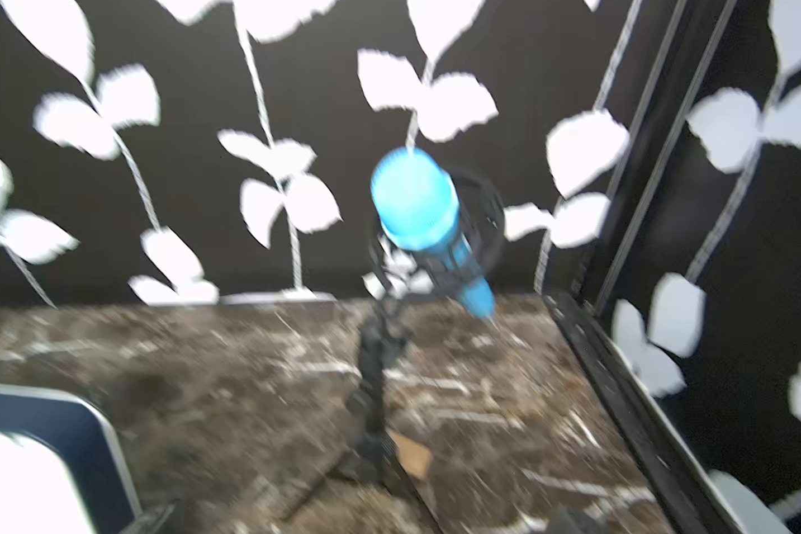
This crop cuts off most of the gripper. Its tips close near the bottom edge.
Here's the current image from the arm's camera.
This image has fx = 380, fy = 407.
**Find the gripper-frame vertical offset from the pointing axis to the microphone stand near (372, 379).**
Down: 7.3cm.

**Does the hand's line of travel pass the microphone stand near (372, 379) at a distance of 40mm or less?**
No.

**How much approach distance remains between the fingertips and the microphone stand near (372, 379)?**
15.2cm.

